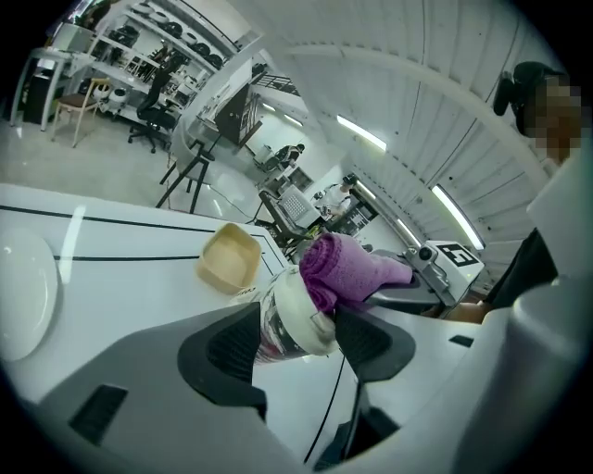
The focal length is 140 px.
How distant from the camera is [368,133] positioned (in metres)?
2.095

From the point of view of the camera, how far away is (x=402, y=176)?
2879mm

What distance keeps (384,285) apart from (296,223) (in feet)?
4.802

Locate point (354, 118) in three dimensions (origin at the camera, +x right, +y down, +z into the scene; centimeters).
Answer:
(135.6, -280.9, 258.5)

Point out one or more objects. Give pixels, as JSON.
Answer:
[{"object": "cloth", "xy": [345, 267]}, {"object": "drink container", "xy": [283, 319]}]

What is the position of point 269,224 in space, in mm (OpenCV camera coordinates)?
(-386, -157, 1883)

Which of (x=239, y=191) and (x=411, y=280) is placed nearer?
(x=411, y=280)

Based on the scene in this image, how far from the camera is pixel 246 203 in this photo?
2.719 meters

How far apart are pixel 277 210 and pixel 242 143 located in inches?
215.06

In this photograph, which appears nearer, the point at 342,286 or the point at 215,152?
the point at 342,286

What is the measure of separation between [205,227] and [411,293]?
419 mm

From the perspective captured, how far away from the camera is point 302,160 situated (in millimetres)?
4735

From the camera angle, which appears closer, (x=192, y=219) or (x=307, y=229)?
(x=192, y=219)

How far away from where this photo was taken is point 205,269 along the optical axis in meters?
0.212

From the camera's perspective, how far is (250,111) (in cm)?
481.8

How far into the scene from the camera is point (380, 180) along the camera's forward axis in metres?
4.114

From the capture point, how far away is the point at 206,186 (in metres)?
1.962

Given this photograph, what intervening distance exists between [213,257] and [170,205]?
1514mm
